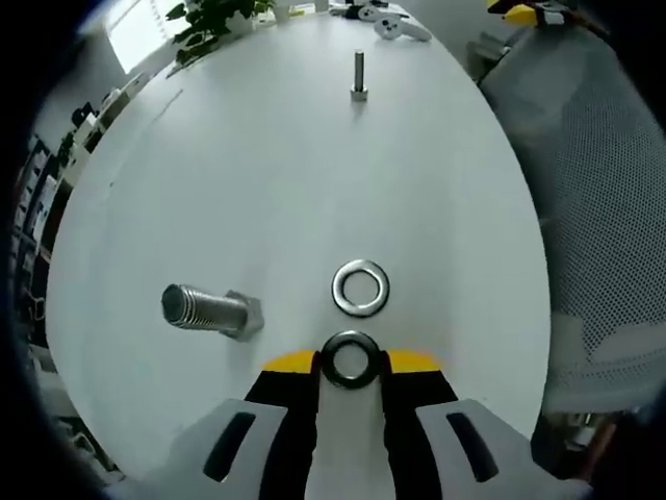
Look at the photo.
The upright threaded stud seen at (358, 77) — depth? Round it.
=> Estimated at 0.17 meters.
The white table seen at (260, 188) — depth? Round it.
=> Estimated at 0.16 meters.
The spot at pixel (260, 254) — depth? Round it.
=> Estimated at 0.15 meters.
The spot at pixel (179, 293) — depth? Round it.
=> Estimated at 0.07 meters.
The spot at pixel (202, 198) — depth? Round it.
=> Estimated at 0.16 meters.
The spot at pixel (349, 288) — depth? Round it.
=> Estimated at 0.14 meters.
